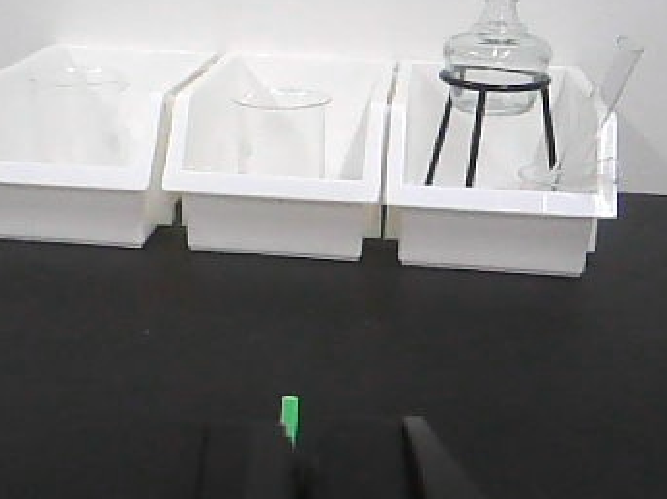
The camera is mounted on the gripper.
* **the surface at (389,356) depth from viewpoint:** 21.9 inches
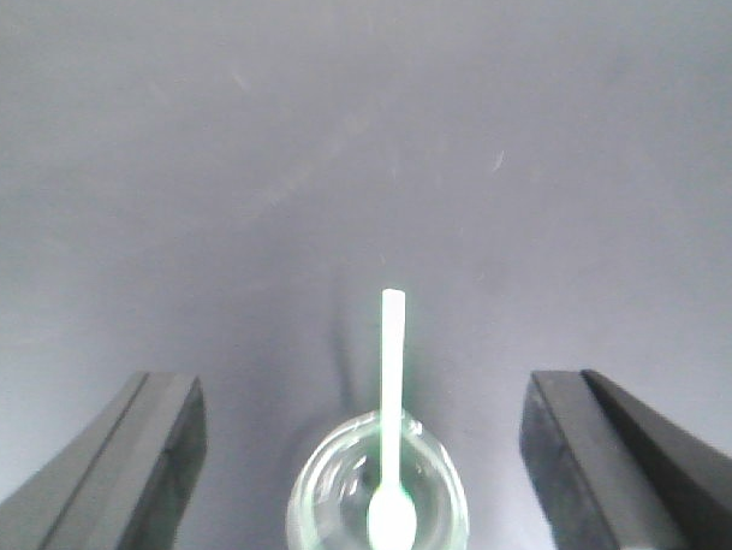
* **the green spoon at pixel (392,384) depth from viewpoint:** 9.2 inches
